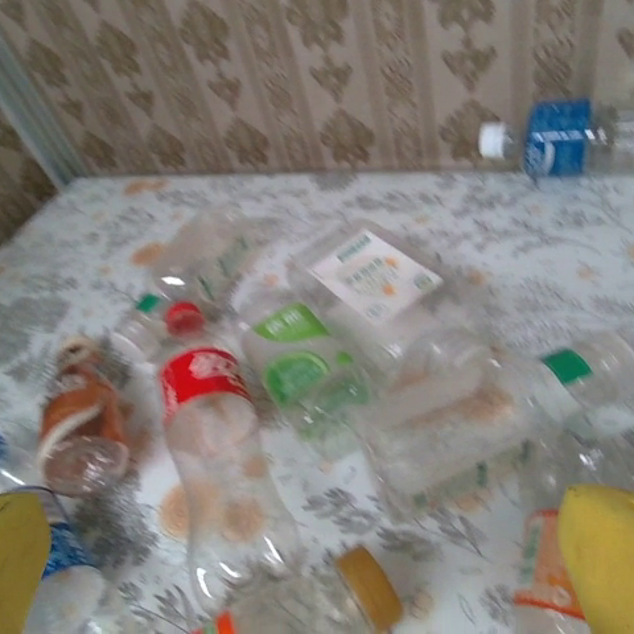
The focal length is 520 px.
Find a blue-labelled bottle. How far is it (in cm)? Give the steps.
Position in the image: (575, 138)
Edges: (582, 99), (586, 174)
Apparent size = √((586 - 582)² + (174 - 99)²) = 75 px
Physical size ≈ 6.2 cm
Depth = focal length × physical size / apparent size = 520 × 6.2 / 75 = 43.0 cm
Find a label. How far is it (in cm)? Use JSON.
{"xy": [373, 276], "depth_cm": 37.4}
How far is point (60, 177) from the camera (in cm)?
83.7
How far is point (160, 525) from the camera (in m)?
0.344
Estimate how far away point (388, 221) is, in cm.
49.7
